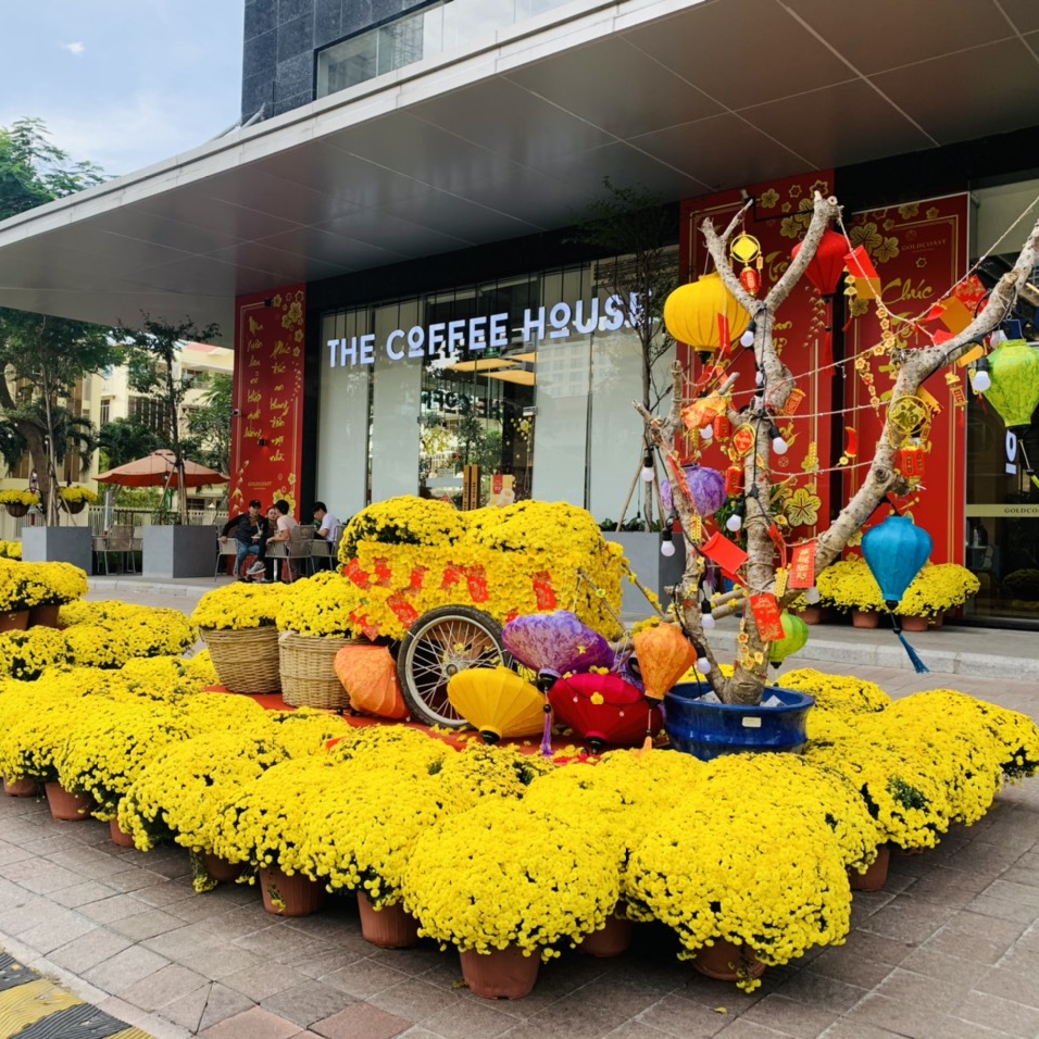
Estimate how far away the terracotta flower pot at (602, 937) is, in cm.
295.7
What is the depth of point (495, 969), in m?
2.715
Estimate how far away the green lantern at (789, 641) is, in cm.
417.2
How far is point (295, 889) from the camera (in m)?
3.305
